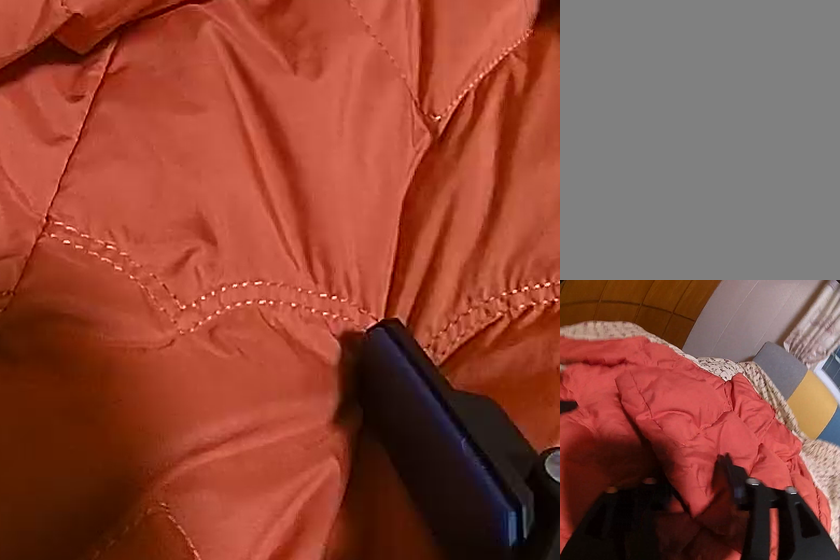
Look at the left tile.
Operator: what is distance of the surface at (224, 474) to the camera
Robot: The surface at (224, 474) lies at roughly 8.6 cm from the camera.
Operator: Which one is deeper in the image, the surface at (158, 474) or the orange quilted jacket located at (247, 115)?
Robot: Measured from the camera, the farther of the orange quilted jacket located at (247, 115) and the surface at (158, 474) is the orange quilted jacket located at (247, 115).
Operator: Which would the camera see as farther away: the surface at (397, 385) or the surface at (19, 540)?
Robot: For the surface at (397, 385) versus the surface at (19, 540), the deeper object is the surface at (397, 385).
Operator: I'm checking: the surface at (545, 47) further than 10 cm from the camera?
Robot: Yes
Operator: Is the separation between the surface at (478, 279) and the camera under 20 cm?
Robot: Yes
